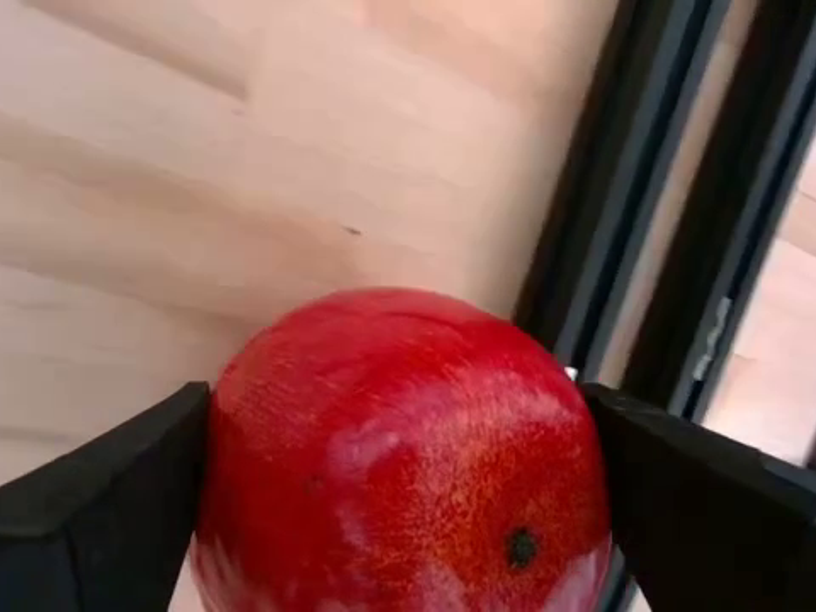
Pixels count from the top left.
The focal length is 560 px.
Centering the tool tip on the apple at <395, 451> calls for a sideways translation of 0.4 centimetres to the left.
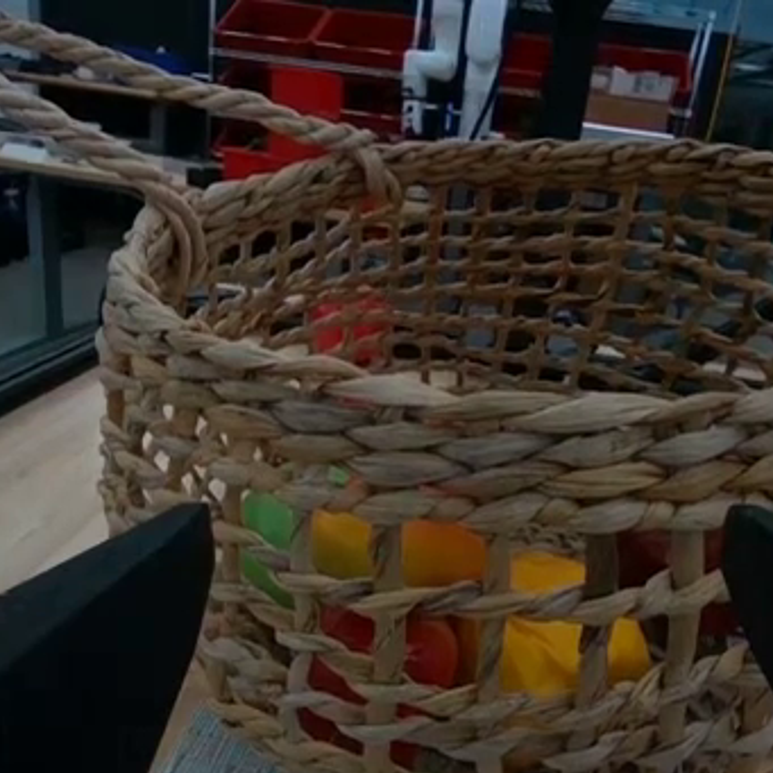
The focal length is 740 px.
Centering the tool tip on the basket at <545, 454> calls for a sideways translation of 1.5 centimetres to the right.
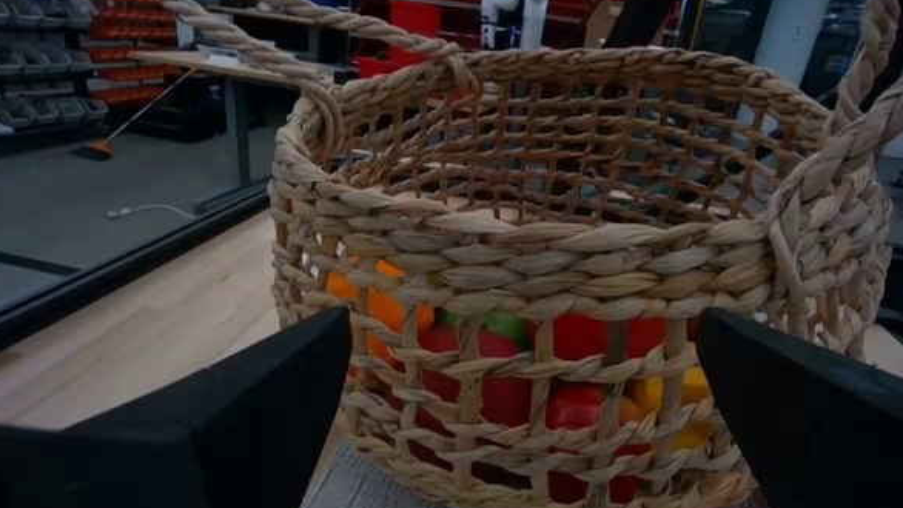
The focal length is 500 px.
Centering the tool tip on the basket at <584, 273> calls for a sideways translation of 1.9 centimetres to the right.
